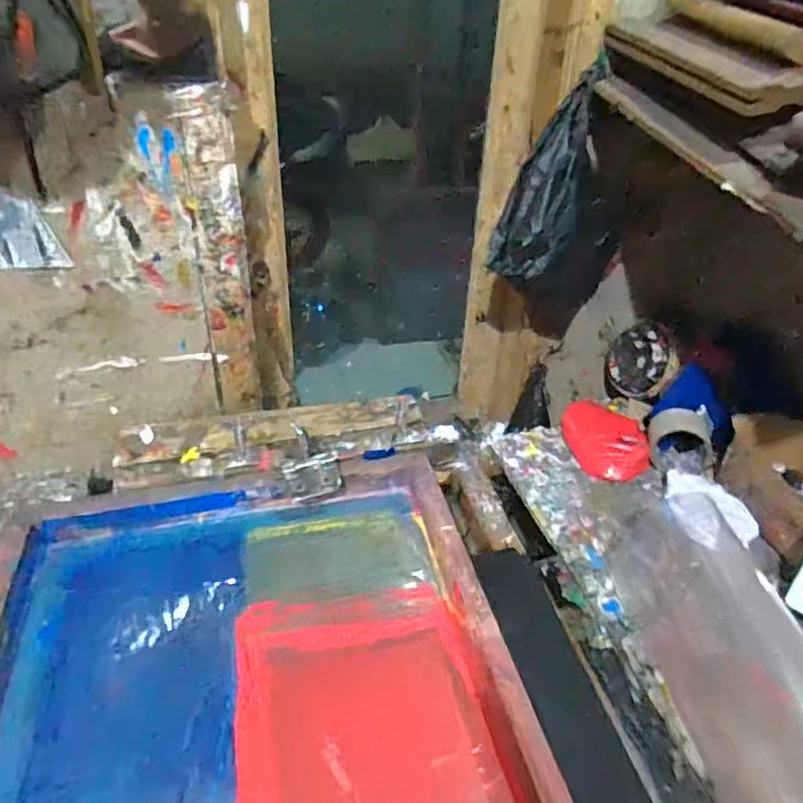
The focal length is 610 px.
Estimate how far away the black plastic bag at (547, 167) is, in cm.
77.2
